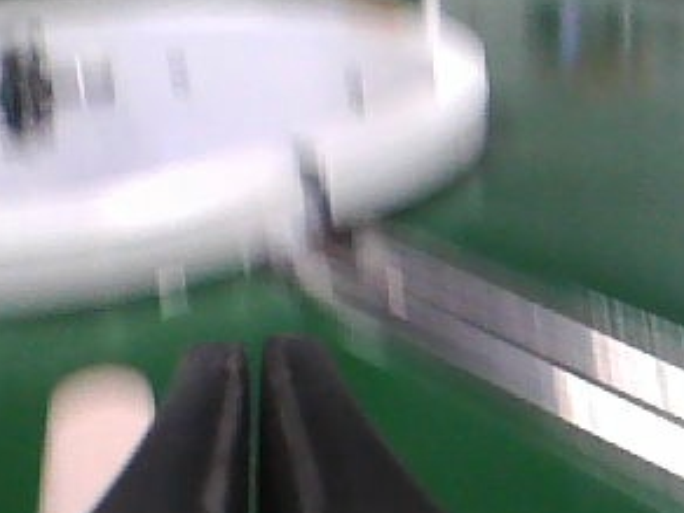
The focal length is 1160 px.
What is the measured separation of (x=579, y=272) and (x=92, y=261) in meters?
0.262

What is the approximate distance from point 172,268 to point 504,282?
179mm

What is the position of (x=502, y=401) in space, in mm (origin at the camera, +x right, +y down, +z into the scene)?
(69, 62, 523)

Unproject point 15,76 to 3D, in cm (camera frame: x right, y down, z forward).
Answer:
(-30.7, -16.9, 106.6)

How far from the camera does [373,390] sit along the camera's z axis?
53.5 centimetres

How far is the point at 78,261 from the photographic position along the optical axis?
608mm

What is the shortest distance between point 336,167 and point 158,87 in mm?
480

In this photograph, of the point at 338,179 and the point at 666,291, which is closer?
the point at 666,291

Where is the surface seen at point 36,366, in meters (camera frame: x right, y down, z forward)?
(-0.145, 0.053, 0.553)

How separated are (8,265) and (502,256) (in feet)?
0.901

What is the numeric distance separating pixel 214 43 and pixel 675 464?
735 millimetres

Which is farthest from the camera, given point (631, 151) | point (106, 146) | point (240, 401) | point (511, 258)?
point (106, 146)

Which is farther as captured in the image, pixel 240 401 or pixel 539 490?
pixel 539 490

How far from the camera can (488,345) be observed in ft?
1.874

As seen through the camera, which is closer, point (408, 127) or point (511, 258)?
point (511, 258)

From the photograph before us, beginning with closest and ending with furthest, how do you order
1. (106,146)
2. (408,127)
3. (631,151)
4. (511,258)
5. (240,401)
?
(240,401)
(511,258)
(408,127)
(631,151)
(106,146)

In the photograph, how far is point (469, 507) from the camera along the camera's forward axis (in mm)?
456

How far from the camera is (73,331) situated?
1.922 feet

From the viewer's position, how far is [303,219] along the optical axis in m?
0.678

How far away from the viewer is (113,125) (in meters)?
1.126

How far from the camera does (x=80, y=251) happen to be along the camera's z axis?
23.92 inches

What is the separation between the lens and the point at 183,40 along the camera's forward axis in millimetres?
1111

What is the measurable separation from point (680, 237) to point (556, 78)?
0.346m
